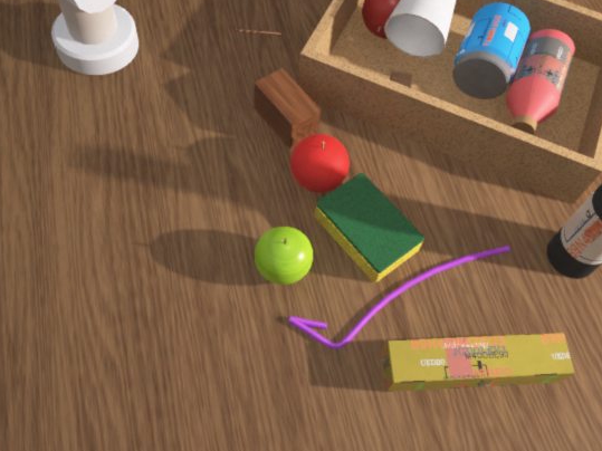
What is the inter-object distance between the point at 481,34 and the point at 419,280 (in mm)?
338

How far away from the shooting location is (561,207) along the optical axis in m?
0.784

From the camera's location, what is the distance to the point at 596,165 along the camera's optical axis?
2.378 feet

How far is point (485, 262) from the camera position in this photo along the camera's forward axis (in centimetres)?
73.9

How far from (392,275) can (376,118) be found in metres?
0.213

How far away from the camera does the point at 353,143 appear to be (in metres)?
0.807

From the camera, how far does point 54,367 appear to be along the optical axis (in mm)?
646

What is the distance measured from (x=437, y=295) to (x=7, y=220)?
49.0 cm

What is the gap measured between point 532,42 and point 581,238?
30.6 cm

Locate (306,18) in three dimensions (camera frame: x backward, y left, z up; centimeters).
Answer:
(-90.7, -0.8, 29.5)

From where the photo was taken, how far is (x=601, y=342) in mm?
701

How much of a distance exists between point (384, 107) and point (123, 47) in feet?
1.114

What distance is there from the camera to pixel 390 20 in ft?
2.598

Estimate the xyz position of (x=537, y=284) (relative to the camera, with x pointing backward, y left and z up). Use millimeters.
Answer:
(-730, -275, -68)

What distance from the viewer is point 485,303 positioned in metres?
0.714

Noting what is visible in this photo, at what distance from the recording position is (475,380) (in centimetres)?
63.9

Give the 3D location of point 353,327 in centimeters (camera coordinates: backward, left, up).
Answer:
(-68.4, -5.7, -11.0)
